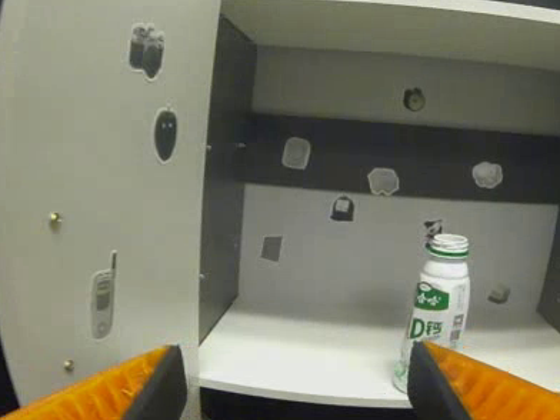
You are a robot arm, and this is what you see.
> what is distance of the bottom shelf at pixel (303, 359) to the camera
(Unit: cm) Reply in plain English.
Depth: 53.0 cm.
> how far is the bottom shelf at pixel (303, 359) from the surface at (3, 122) in real life
(Unit: cm) Reply in plain English.
They're about 46.2 cm apart.
> Say which is nearer to the lens: the surface at (182, 130) or the bottle at pixel (442, 305). Reply in plain English.
It looks like the surface at (182, 130) is nearer.
> Which is closer to where the photo was taken from, the surface at (226, 292) or the surface at (415, 45)? Reply in plain English.
Pretty sure it's the surface at (415, 45).
> Which is nearest the camera out of the surface at (310, 406) and the surface at (3, 122)? Reply in plain English.
It's the surface at (3, 122).
> Of the surface at (155, 63) and the surface at (357, 50), which is a longer way from the camera? Reply in plain English.
My answer is the surface at (357, 50).
> How far apart are the surface at (182, 130) and the bottle at pixel (442, 305) in real space, point to point, in cm? Reply in plain English.
Estimated: 29.5 cm.
